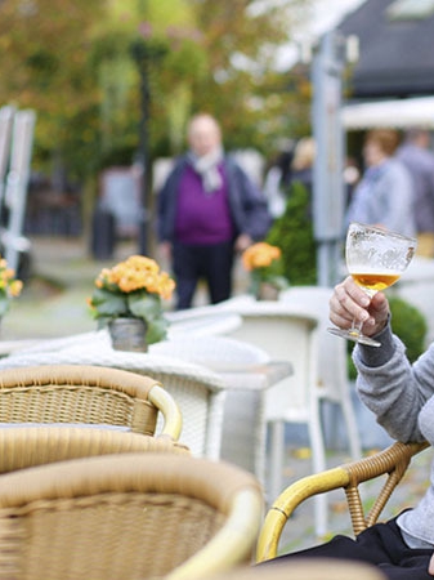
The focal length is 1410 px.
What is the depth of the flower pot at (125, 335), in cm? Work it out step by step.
Endpoints: (107, 329), (147, 329)
True size ≈ 13.6 cm
Size in the image = 147 − 107 = 40 px
Depth = focal length × true size ÷ size in the image = 1410 × 13.6 ÷ 40 = 479.4 cm
